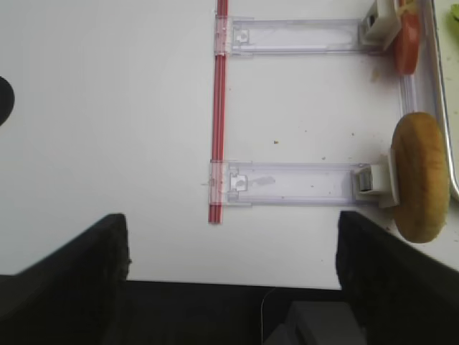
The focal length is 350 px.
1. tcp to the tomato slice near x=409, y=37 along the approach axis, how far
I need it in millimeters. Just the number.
172
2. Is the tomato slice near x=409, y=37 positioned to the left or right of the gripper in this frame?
right
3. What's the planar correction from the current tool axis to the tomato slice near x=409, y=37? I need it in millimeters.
right: 133, up: 56
